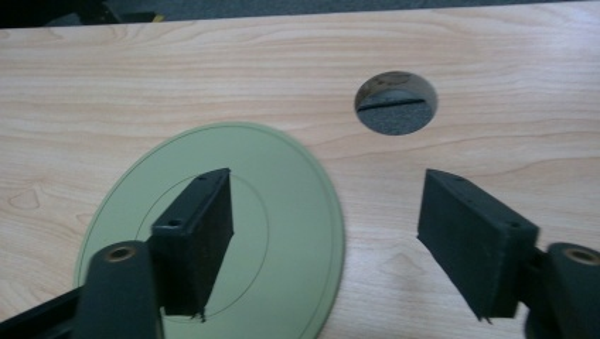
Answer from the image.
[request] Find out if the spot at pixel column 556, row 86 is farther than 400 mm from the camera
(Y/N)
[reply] N.
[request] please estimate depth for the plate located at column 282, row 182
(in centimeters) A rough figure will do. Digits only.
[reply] 18
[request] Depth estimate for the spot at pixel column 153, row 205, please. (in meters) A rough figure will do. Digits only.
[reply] 0.19
